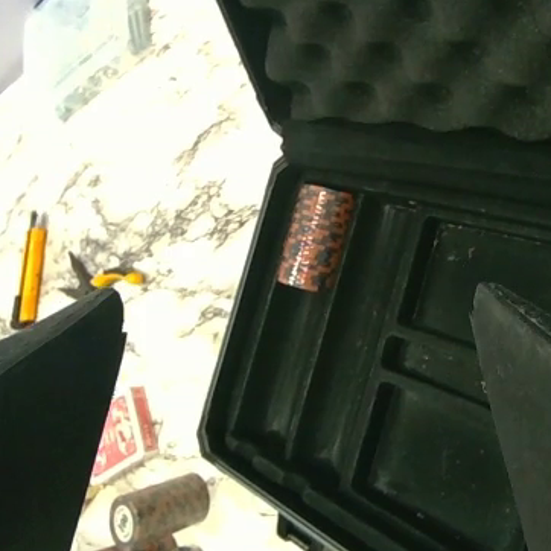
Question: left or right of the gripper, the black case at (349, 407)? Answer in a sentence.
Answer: From the hand's current position, the black case is to the right.

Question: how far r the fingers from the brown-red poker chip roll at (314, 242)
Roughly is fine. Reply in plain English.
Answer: Distance from the fingertips to the brown-red poker chip roll at (314, 242): 23 centimetres.

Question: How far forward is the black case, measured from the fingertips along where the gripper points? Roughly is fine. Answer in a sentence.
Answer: The black case lies ahead of the gripper tips, along the gripper axis, by 7 centimetres.

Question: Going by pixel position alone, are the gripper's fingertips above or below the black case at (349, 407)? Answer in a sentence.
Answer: The gripper's fingertips appear above the black case at (349, 407) in the frame.

